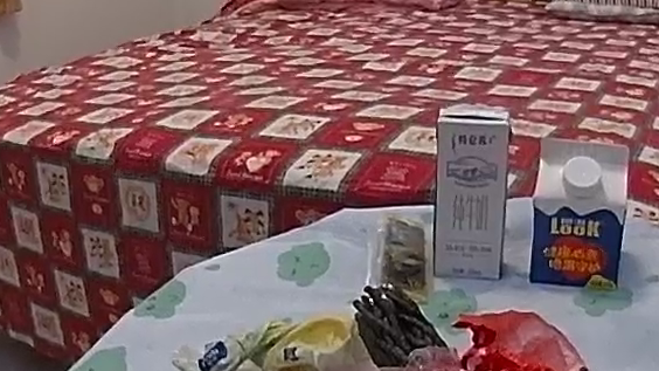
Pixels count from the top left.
### If the hand sits mid-frame, which side of it, right or left, has more room to spare because of the blue carton at column 576, row 219?
Left.

### Is the white carton at column 473, row 192 closer to the image's left edge than to its right edge?
No.

### If this photo were flipped horizontally, which side would the blue carton at column 576, row 219 be on, right or left?
Left.

